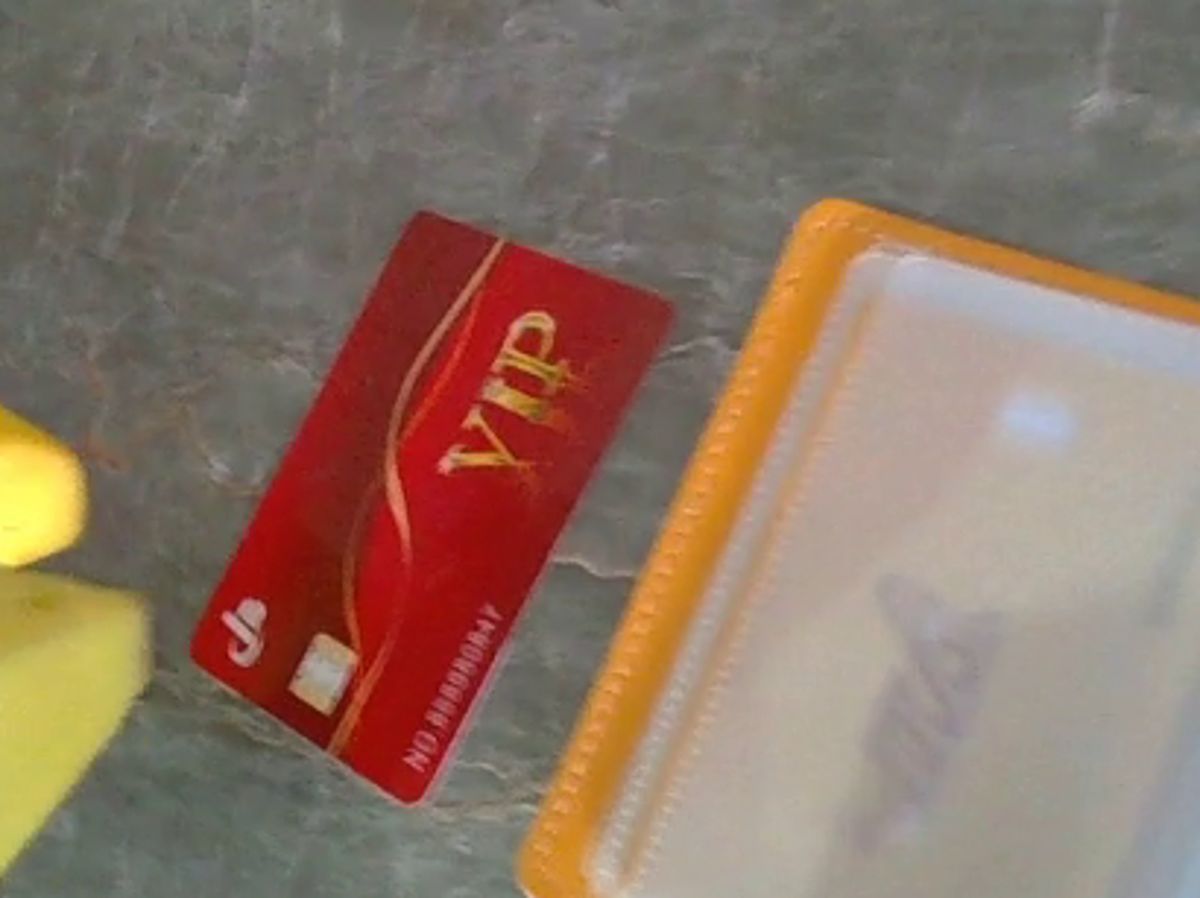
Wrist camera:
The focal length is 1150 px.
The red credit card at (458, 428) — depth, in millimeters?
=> It's about 182 millimeters away.
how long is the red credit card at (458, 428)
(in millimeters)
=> It measures roughly 85 millimeters.
